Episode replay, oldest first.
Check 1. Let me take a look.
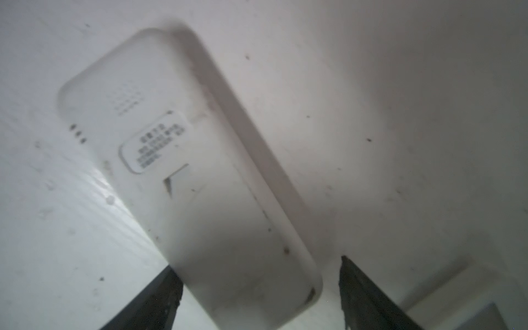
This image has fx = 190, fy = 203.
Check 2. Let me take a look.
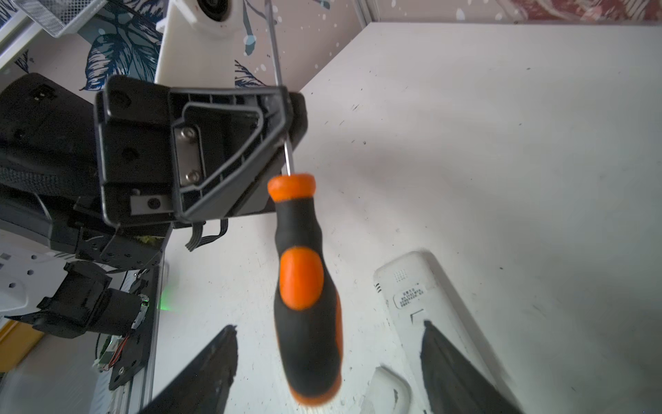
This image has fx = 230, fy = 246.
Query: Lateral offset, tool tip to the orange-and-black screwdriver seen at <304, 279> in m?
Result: left 0.008
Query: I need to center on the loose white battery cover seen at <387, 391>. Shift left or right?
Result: right
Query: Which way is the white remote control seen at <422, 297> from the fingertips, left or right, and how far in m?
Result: right 0.081
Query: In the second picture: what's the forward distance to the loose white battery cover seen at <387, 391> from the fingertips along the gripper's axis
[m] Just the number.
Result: 0.038
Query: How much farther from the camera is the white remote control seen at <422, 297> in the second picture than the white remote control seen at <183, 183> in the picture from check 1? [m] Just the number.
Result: 0.120
